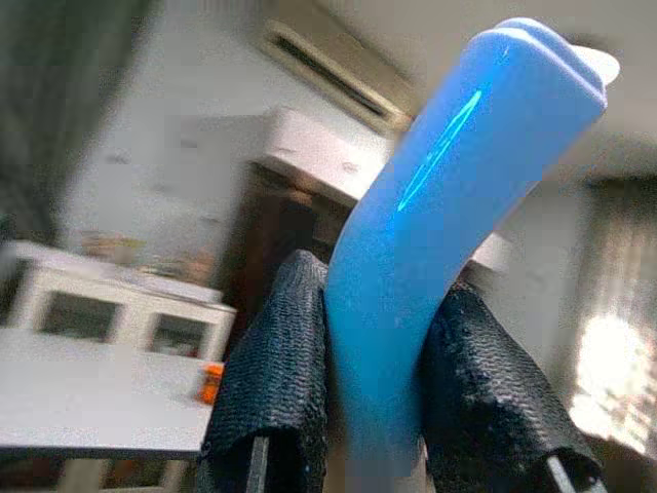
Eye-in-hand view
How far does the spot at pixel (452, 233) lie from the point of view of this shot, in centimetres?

The spot at pixel (452, 233) appears at a camera distance of 6.9 cm.

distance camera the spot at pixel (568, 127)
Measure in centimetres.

The camera is separated from the spot at pixel (568, 127) by 6.9 cm.

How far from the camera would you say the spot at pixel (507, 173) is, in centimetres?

The scene depth at the spot at pixel (507, 173) is 6.9 cm.

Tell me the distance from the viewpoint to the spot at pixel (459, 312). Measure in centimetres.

The picture puts the spot at pixel (459, 312) at a depth of 7.1 cm.

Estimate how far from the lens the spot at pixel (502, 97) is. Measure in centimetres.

By my estimate, the spot at pixel (502, 97) is 6.6 cm from the camera.

